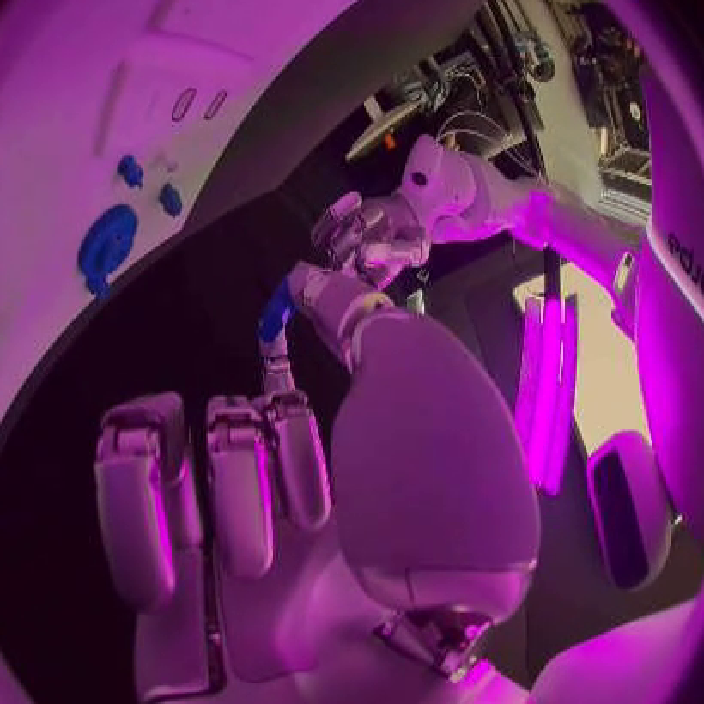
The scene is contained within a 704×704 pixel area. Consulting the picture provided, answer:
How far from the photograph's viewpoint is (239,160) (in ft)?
0.85

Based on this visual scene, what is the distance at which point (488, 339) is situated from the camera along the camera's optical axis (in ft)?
5.80

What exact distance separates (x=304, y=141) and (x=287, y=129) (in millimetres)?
154

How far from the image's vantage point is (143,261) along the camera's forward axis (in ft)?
0.70

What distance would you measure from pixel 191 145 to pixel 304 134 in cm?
32.4

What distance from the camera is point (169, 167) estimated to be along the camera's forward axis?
12.4 centimetres

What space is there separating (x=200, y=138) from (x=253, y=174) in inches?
9.41

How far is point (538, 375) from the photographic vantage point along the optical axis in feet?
1.35

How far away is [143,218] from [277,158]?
32.4 cm

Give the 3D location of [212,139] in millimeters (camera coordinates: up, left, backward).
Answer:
(172, 132, -166)

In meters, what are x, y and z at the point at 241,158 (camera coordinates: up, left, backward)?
(0.222, 0.149, -0.260)

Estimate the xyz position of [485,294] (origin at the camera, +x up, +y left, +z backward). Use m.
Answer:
(0.457, -1.284, -2.014)

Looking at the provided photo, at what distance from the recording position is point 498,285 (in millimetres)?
1953

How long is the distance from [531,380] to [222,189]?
64.9 centimetres

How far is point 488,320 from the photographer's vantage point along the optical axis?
73.16 inches

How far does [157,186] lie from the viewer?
0.14 metres

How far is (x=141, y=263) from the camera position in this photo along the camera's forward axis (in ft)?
0.70
